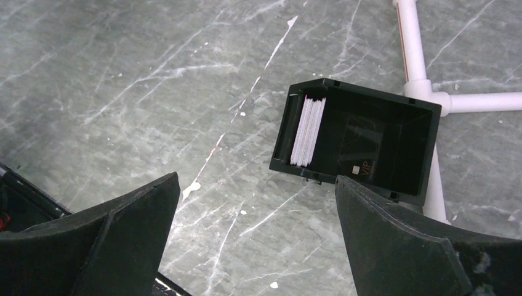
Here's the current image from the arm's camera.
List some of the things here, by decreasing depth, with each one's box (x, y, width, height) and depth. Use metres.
1. black plastic box: [270, 78, 171, 127]; 0.378 m
2. white plastic pipe: [393, 0, 34, 82]; 0.367 m
3. white plastic pipe: [449, 92, 73, 21]; 0.356 m
4. white plastic pipe: [423, 146, 27, 78]; 0.338 m

